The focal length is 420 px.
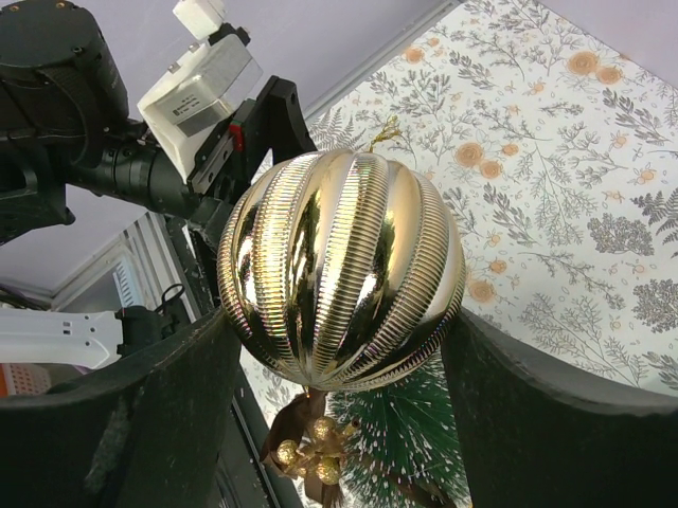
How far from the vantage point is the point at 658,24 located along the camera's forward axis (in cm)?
49.4

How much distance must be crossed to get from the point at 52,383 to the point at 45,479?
0.879 meters

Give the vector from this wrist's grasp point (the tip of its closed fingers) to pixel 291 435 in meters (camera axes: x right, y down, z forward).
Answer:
(-0.029, 0.088, 0.102)

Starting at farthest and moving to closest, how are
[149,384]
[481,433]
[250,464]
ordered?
1. [250,464]
2. [481,433]
3. [149,384]

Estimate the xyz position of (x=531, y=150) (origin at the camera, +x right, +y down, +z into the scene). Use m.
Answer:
(0.261, -0.149, 0.572)

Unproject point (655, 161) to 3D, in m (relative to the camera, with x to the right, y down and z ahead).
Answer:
(0.387, -0.121, 0.509)

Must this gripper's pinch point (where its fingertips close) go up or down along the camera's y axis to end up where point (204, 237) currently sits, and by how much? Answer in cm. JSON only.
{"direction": "up", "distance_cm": 3.0}

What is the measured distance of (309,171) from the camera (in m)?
0.112

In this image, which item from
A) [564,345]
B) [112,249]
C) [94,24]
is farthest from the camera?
[112,249]

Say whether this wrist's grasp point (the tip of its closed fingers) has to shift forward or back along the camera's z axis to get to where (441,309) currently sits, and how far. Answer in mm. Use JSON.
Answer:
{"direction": "back", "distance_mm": 35}

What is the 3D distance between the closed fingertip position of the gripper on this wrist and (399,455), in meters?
0.103

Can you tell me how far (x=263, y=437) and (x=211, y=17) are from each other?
0.534m

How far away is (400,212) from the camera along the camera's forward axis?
0.350 feet

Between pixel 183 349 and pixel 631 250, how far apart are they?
54.6 cm

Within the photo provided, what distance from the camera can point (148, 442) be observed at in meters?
0.078

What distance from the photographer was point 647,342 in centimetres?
45.3

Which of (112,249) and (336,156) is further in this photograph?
(112,249)

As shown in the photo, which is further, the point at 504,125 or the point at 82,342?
the point at 504,125

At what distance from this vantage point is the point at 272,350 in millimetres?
109

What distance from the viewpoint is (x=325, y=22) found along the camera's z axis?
0.695m

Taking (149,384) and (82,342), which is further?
(82,342)

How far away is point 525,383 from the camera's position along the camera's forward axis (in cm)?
7.8

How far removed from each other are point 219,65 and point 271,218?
0.127 meters

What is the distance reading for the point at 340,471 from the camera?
22.2 centimetres

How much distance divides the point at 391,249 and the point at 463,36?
2.304 feet

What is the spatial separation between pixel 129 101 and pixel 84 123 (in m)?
0.468

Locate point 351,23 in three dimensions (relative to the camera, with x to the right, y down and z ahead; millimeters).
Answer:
(14, -410, 719)
